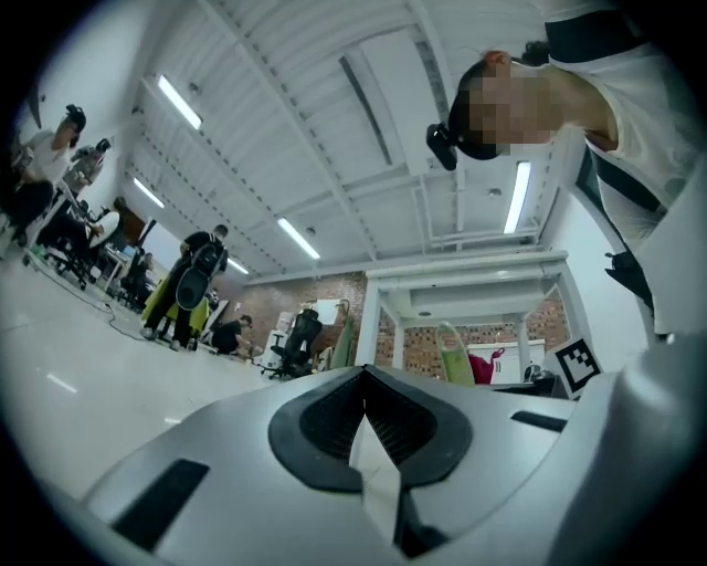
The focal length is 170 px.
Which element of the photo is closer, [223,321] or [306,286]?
[306,286]

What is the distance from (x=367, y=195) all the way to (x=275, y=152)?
1.667 metres

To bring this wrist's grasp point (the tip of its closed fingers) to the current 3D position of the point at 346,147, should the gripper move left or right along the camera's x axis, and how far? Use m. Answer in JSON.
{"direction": "left", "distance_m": 0.204}

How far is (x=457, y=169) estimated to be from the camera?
179.9 centimetres

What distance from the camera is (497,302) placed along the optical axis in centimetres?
49.8

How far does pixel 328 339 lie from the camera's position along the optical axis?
317.3cm

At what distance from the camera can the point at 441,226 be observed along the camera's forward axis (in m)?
2.856

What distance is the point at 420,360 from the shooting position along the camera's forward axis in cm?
234.9

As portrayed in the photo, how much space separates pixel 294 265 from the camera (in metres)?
4.954

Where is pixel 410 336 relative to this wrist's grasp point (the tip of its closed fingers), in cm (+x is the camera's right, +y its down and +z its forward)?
(81.6, 82.3, 250.8)

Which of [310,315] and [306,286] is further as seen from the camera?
[306,286]

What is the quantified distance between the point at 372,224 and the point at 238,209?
3136 millimetres

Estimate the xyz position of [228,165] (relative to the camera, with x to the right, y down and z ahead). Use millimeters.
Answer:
(-2456, -2201, 2240)

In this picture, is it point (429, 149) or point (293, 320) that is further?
point (293, 320)

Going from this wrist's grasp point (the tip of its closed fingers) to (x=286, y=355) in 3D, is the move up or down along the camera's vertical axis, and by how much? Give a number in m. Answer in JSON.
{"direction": "down", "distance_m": 0.973}

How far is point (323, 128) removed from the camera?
1768 mm

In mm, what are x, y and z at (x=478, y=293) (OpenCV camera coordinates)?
(431, 37, 534)

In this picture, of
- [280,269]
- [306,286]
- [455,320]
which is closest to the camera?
[455,320]

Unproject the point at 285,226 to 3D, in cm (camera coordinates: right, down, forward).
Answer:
(-141.1, -108.6, 292.1)

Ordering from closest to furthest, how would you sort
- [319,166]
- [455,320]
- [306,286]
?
[455,320] < [319,166] < [306,286]

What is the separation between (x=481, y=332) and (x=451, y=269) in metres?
2.369

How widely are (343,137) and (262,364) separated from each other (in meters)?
4.265

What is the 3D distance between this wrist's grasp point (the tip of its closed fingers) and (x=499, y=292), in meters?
0.628

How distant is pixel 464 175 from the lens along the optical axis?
6.505ft

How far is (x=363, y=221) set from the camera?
315.0 cm

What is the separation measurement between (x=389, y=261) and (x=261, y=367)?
3502mm

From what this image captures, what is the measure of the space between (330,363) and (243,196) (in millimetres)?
3434
